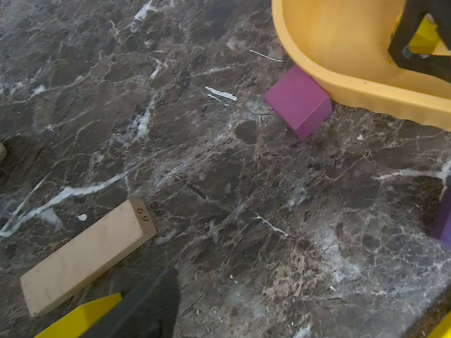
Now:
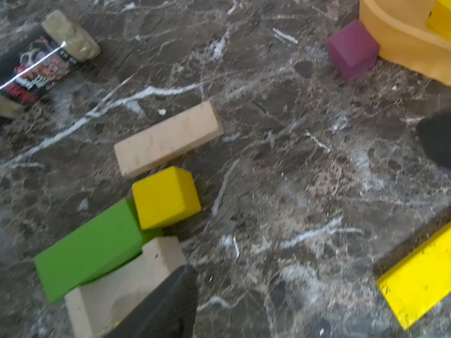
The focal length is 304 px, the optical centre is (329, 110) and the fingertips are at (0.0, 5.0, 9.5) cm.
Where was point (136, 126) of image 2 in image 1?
[54, 241]
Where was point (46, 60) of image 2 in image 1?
out of view
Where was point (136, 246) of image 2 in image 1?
out of view
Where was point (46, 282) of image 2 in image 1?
out of view
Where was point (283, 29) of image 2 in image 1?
[218, 85]
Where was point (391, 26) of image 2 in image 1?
[325, 80]
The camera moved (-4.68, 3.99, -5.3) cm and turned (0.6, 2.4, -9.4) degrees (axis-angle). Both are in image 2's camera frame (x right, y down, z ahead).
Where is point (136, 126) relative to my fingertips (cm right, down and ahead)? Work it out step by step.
Same point in image 1: (54, 241)
Lens distortion: small
Without the rotation = (54, 241) rotated by (-0.6, -2.4, 9.4) degrees = (10, 200)
Shift in x = 10 - 136 = -126 px
Pixels from centre = 10 - 329 = -319 px
Depth = (focal length · move right - pixels from centre · move ahead) / shift = (304 · (-4.68) - (-319) · (-5.3)) / (-126) = (-1422.72 - 1690.7) / (-126) = -3113.42 / (-126) = 24.7 cm
Right of the camera = (x - centre x) · depth / focal length = (136 - 329) · 24.7 / 304 = -15.7 cm
Down from the camera = (y - centre y) · depth / focal length = (126 - 110) · 24.7 / 304 = 1.3 cm
Offset = (right, down, depth) - fingertips = (-15.7, 1.3, 24.7) - (0.0, 5.0, 9.5) = (-15.7, -3.7, 15.2) cm
Between the fingers? no
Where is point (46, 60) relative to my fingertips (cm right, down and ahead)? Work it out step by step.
Same point in image 1: out of view, so can't triangulate
Depth ≈ 22.7 cm
Right of the camera ≈ -21.3 cm
Down from the camera ≈ -3.5 cm
Offset = (right, down, depth) - fingertips = (-21.3, -3.5, 22.7) - (0.0, 5.0, 9.5) = (-21.3, -8.5, 13.2) cm
Between the fingers? no
